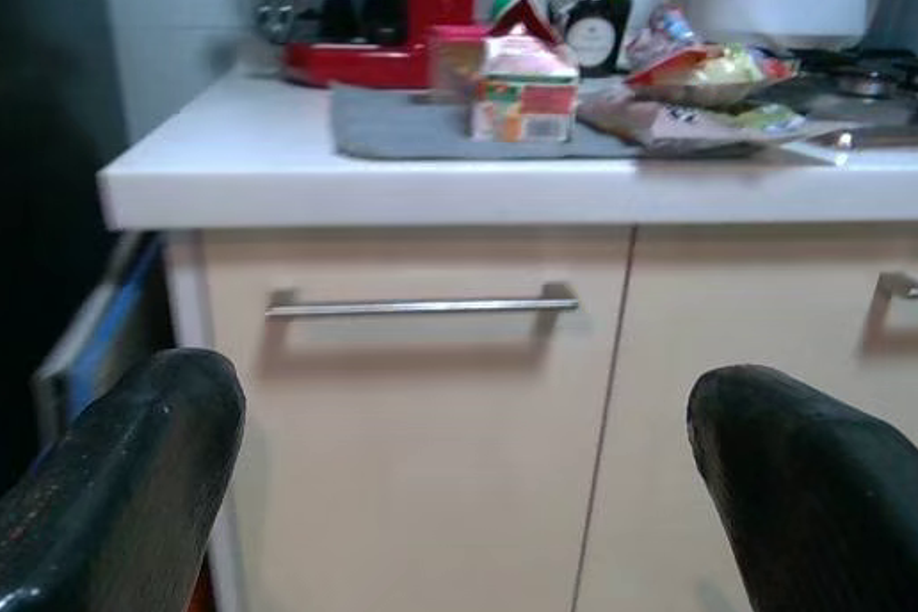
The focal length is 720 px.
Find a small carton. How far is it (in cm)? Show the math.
Position in the image: (527, 82)
Opposite edges: (522, 140), (531, 0)
Apparent size = sqrt((531 - 522)**2 + (140 - 0)**2) = 140 px
Real size ~ 9.1 cm
Depth = focal length * real size / apparent size = 720 * 9.1 / 140 = 46.8 cm
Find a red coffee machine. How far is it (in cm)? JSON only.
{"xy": [354, 36], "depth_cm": 80.7}
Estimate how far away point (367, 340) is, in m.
0.513
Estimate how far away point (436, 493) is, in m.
0.582
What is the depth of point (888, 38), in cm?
83.9
